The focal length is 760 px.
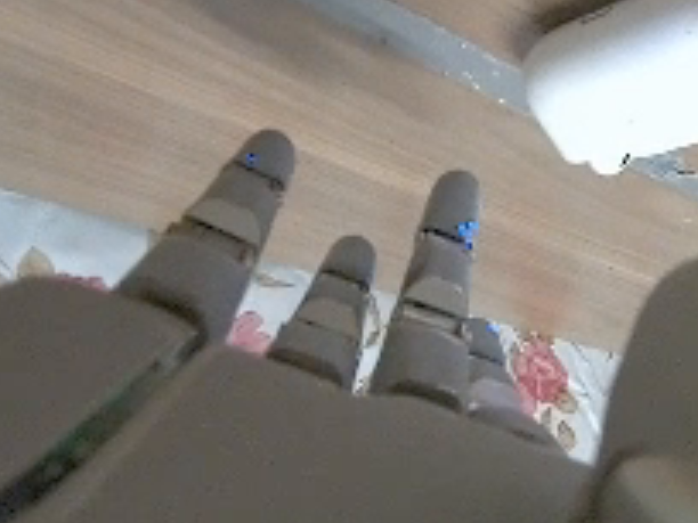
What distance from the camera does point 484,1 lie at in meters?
0.186

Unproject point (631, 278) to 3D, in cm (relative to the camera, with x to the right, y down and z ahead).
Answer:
(15.7, 0.9, 39.7)

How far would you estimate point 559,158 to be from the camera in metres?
0.267

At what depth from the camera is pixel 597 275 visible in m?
0.400

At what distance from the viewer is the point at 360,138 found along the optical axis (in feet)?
0.915

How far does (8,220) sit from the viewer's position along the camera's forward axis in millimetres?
421

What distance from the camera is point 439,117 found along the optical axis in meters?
0.252

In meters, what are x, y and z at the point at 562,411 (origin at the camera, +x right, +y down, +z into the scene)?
(0.170, 0.108, 0.577)

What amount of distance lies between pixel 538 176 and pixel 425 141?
0.158ft

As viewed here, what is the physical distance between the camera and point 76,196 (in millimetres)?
399

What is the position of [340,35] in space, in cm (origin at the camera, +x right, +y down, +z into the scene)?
(-0.1, -5.9, 21.4)

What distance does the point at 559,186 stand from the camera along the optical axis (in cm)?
28.9

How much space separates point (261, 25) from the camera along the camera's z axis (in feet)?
0.709
